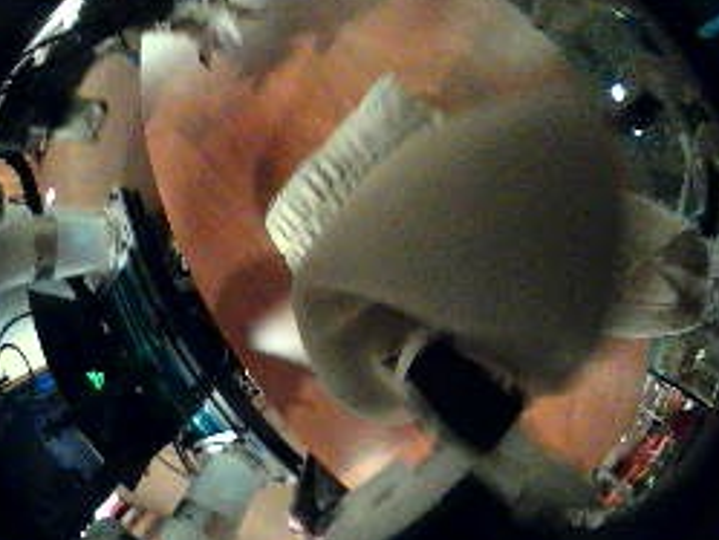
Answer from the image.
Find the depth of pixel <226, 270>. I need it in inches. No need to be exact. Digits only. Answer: 7
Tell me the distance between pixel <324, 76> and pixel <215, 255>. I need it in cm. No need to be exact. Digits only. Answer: 21
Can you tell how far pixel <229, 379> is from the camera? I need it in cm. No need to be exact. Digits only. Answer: 29
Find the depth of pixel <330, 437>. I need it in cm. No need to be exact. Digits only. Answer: 20
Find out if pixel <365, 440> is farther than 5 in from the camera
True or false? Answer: True.
